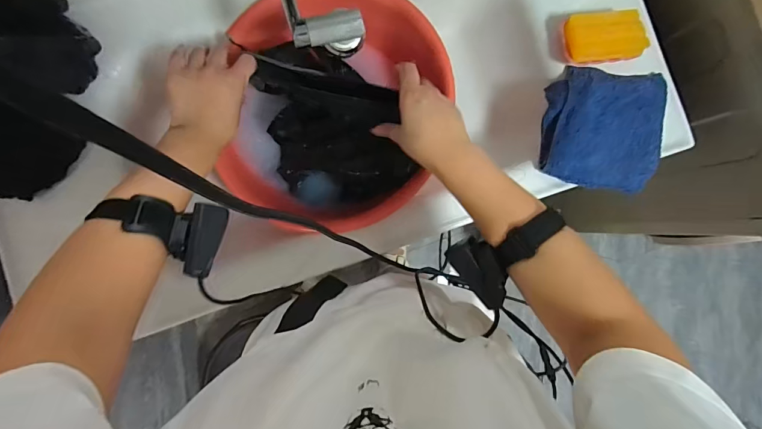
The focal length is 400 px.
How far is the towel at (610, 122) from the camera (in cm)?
61.6
